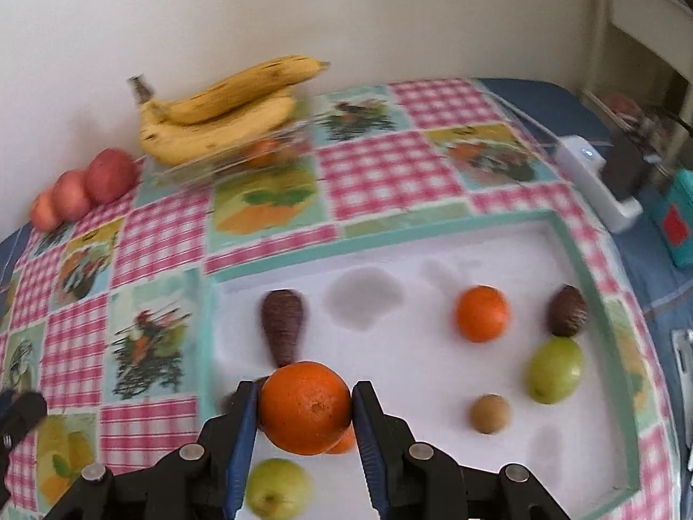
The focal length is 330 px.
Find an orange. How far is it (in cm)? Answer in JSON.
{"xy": [304, 403], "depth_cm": 11.0}
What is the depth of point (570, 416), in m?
0.163
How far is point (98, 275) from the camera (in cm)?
33.1
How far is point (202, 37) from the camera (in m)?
0.298
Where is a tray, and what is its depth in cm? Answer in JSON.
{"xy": [464, 254], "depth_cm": 23.6}
